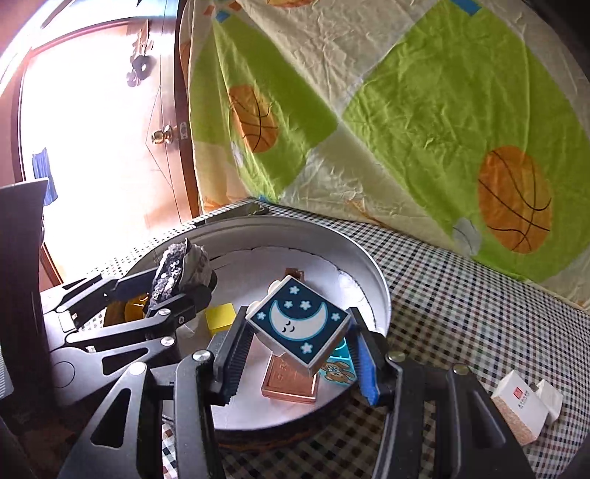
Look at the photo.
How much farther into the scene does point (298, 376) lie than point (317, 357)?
7.1 centimetres
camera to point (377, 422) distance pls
13.4 centimetres
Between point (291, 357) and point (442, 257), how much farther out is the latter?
23.1 centimetres
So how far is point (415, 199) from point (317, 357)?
33.7 centimetres
